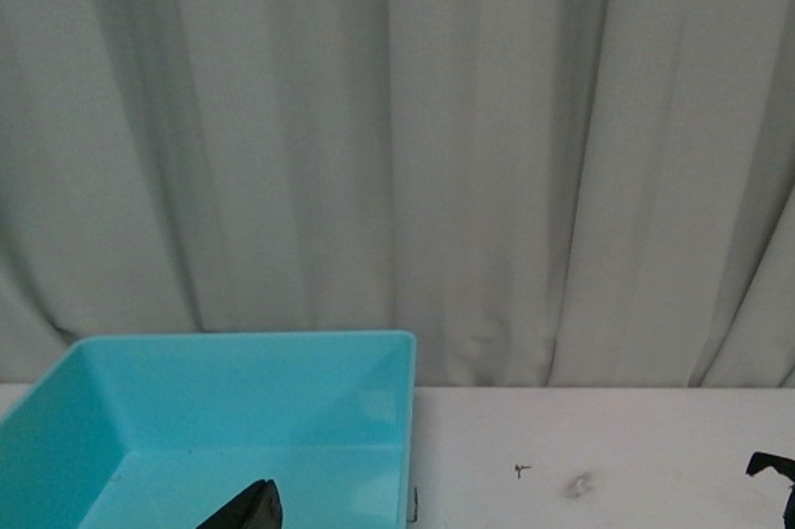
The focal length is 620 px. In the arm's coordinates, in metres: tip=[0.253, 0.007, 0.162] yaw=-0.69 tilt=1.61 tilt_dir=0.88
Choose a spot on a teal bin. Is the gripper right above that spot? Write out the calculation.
Teal bin: pixel (201, 439)
Where the gripper would land: below the picture
Gap right in the picture ≈ -0.205 m
Gap up in the picture ≈ 0.318 m
Picture right, in the arm's axes = (cos(yaw), sin(yaw)) = (cos(-0.69), sin(-0.69)) = (0.771, -0.637)
Picture up, in the arm's axes = (-sin(yaw), cos(yaw)) = (0.637, 0.771)
Move = gap right * picture right + gap up * picture up = -0.205 * (0.771, -0.637) + 0.318 * (0.637, 0.771) = (0.045, 0.376) m
Goal = tip + move = (0.253, 0.007) + (0.045, 0.376) = (0.298, 0.383) m
Distance to move = sqrt(0.045^2 + 0.376^2) = 0.379 m
Lined up (within 0.02 m)? 0.379 >= 0.02, so no
